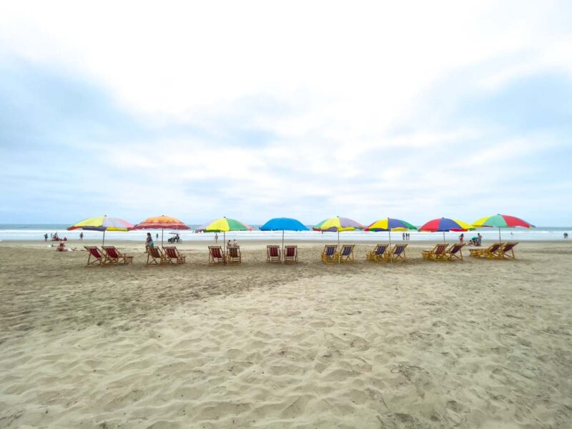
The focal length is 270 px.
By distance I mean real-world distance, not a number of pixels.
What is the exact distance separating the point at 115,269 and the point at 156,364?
8.58 meters

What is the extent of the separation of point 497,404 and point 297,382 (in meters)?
2.02

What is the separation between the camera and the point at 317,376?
3.13 metres

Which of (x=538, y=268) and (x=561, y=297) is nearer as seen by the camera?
(x=561, y=297)

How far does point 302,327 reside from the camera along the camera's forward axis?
450 centimetres

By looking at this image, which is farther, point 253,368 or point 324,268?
point 324,268

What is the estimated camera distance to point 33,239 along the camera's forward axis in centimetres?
3198

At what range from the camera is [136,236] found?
41906 mm

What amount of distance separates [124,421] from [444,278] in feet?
29.3

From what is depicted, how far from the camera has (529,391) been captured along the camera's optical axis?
289cm

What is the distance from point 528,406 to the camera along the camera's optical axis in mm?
2660

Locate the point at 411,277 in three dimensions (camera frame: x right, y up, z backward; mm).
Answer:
(4055, -2045, -8672)

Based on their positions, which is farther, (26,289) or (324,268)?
(324,268)

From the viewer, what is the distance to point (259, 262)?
1301 cm

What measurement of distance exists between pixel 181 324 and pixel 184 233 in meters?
51.3

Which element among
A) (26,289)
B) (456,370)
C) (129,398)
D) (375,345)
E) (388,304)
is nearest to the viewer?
(129,398)

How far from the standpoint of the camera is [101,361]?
11.3ft

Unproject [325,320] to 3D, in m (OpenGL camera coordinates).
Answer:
(0.71, -1.91, -4.82)

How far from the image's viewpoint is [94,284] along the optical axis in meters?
7.74

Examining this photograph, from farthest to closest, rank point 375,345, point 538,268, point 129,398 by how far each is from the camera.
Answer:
point 538,268 > point 375,345 > point 129,398

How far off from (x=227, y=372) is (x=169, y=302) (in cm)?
330

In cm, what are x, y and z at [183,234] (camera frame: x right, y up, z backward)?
(-1784, -354, -4666)

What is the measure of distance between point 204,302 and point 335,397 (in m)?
3.91
